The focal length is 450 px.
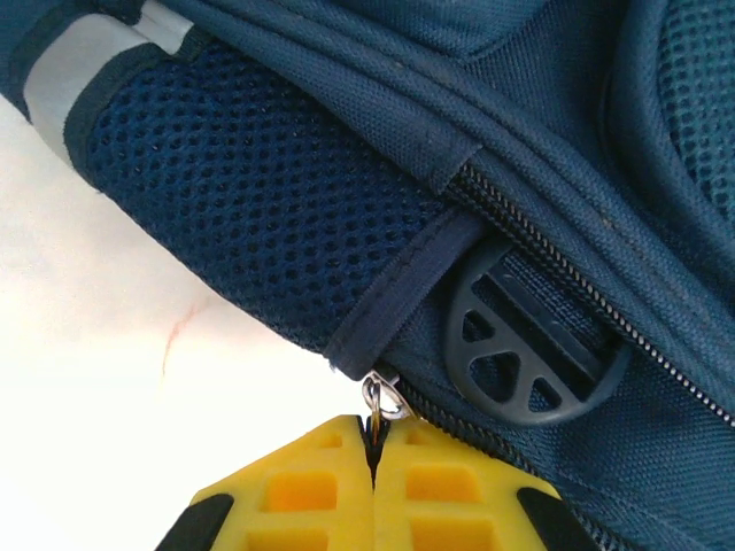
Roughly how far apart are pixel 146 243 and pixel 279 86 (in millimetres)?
74

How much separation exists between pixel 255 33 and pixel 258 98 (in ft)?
0.04

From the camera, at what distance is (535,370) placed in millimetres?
74

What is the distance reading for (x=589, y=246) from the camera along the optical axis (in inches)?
2.93

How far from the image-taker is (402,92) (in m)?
0.08

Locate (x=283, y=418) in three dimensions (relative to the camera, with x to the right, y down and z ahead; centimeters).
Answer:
(-2.7, 4.5, 14.1)

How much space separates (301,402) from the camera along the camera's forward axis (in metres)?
0.14

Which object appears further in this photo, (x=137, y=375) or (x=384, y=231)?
(x=137, y=375)

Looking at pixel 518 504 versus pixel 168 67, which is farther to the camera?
pixel 168 67

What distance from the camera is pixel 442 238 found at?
76mm

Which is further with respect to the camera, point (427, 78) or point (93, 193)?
point (93, 193)

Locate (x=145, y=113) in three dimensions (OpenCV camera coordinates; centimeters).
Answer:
(-4.1, -3.0, 8.2)

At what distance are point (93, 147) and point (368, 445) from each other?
0.244 ft

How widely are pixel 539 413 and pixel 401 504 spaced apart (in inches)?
1.12

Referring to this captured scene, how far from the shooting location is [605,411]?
0.08 meters

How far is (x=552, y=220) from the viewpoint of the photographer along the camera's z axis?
7.4 cm

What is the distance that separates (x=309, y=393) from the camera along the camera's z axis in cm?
14.1

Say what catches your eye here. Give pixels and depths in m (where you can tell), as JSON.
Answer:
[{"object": "round dark plastic disc", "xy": [527, 350], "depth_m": 0.074}, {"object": "mesh side pocket", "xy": [254, 195]}]
